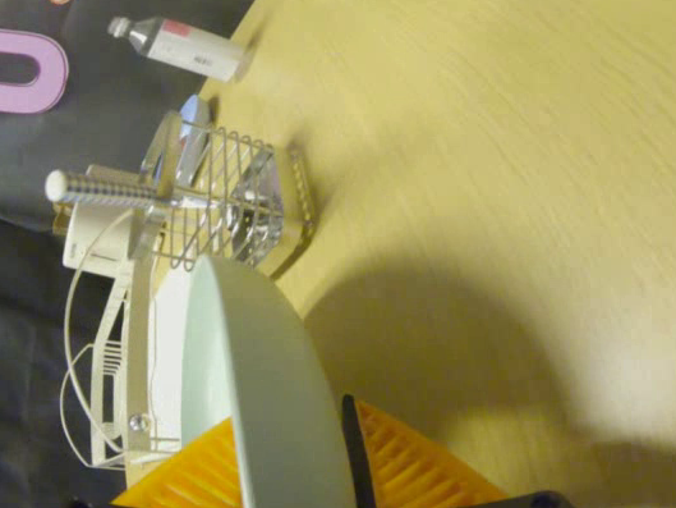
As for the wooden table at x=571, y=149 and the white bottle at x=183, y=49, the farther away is the white bottle.
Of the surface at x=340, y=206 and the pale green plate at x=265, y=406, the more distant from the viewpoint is the surface at x=340, y=206.
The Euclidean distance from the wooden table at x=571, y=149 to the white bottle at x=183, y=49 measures 46.3 cm.
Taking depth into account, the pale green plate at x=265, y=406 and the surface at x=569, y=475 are 10.7 cm apart.
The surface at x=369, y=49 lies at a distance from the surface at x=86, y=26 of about 76.9 cm.
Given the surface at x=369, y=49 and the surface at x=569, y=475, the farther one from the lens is the surface at x=369, y=49.
